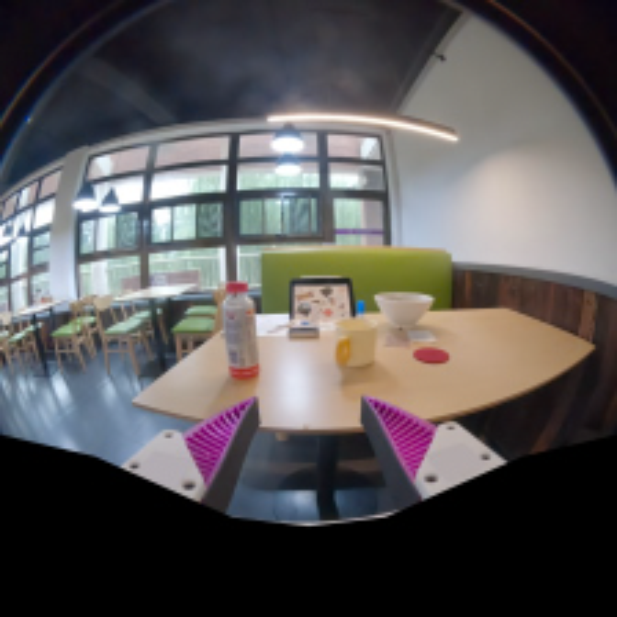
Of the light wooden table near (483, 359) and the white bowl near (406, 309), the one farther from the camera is the white bowl.
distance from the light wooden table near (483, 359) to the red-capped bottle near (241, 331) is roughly 1.8 feet
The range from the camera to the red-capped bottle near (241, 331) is 1.5 feet.
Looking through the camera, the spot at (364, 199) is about 10.9 feet away.
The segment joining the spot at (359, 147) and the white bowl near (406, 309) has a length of 11.7 feet.
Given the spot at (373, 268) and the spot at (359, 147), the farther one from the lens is the spot at (359, 147).
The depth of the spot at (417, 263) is 5.1 feet.
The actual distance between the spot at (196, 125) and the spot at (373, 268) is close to 10.7 feet.
